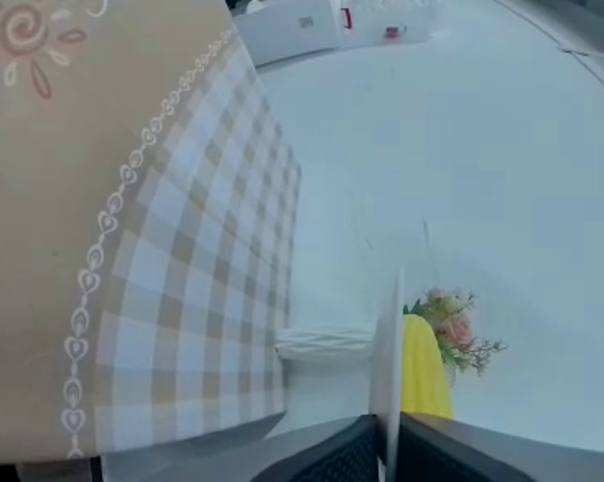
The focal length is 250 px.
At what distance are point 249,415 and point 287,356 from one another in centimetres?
14.0

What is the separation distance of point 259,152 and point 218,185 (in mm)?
159

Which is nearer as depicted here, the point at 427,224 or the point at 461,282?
the point at 461,282

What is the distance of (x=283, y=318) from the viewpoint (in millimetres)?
506

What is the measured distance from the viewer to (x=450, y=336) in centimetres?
27.5

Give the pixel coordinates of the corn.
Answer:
[423,370]

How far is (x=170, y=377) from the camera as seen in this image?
0.24 m

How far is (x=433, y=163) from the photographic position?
2.057 feet

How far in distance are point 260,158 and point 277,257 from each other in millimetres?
199

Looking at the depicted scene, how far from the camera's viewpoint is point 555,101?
0.65 m

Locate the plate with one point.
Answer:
(385,367)

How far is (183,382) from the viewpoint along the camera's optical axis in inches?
9.86

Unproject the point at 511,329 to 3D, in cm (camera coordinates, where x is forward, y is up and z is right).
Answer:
(34.6, -16.1, 39.8)

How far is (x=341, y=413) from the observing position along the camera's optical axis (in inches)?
15.28

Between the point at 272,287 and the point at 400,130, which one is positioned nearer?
the point at 272,287

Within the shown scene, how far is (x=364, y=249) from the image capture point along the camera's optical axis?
55.4cm

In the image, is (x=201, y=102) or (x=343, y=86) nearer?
(x=201, y=102)

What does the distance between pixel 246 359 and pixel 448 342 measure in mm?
303

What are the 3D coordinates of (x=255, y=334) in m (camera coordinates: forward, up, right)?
(0.405, -0.152, -0.082)
